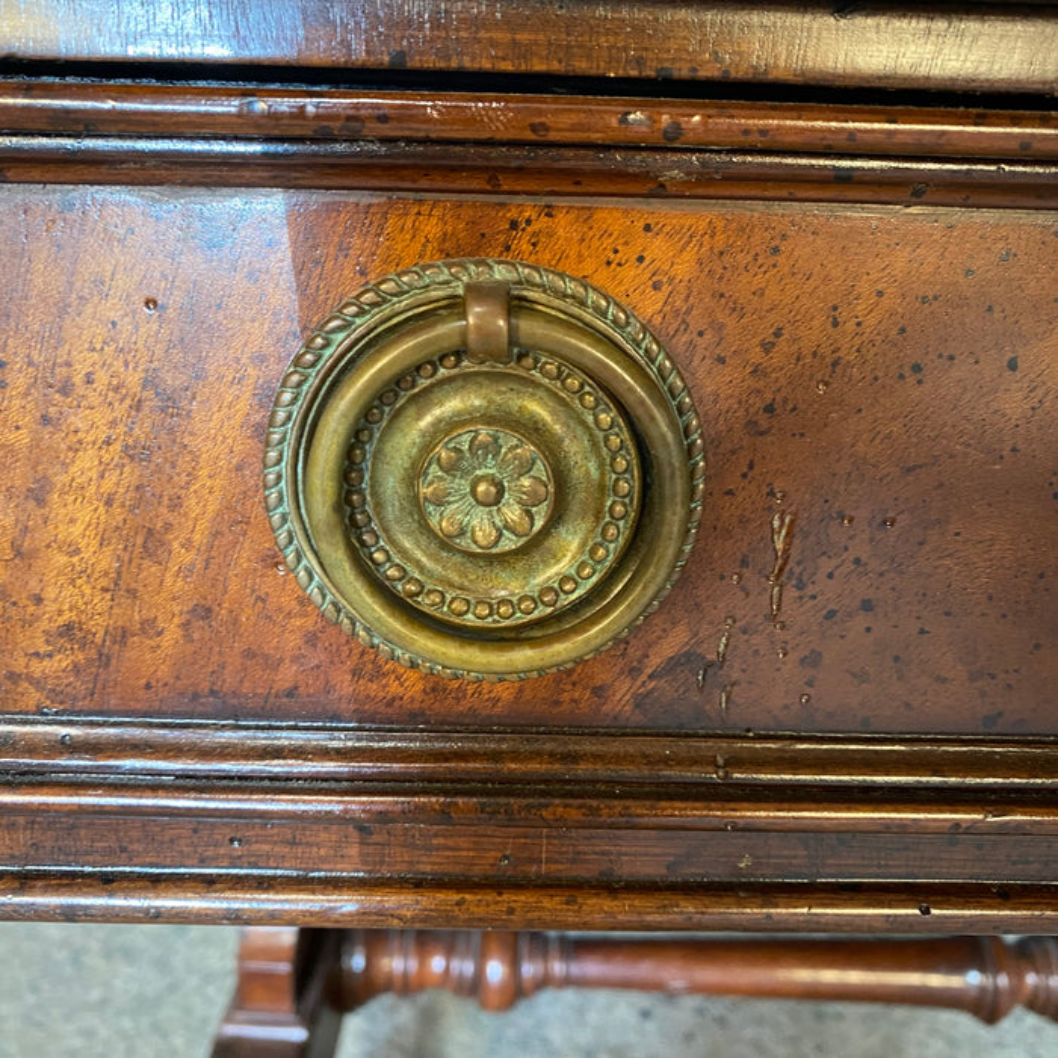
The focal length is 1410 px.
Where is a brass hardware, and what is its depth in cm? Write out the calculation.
Pixel: (482, 469)
Endpoints: (271, 430), (697, 508)
Apparent span = sqrt((697 - 271)^2 + (508 - 430)^2) = 433 px
Actual span: about 5.5 cm
Distance from the camera = focal length * actual span / apparent span = 1410 * 5.5 / 433 = 17.9 cm
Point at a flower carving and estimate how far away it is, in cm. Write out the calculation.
Pixel: (485, 490)
Endpoints: (419, 482), (550, 499)
Apparent span = sqrt((550 - 419)^2 + (499 - 482)^2) = 132 px
Actual span: about 1.7 cm
Distance from the camera = focal length * actual span / apparent span = 1410 * 1.7 / 132 = 18.2 cm
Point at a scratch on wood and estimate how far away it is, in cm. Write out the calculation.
Pixel: (780, 556)
Endpoints: (773, 623), (785, 511)
Apparent span = sqrt((785 - 773)^2 + (623 - 511)^2) = 113 px
Actual span: about 1.5 cm
Distance from the camera = focal length * actual span / apparent span = 1410 * 1.5 / 113 = 18.7 cm
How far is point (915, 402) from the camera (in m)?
0.182
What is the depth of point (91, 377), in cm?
18.2
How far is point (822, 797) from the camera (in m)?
0.196
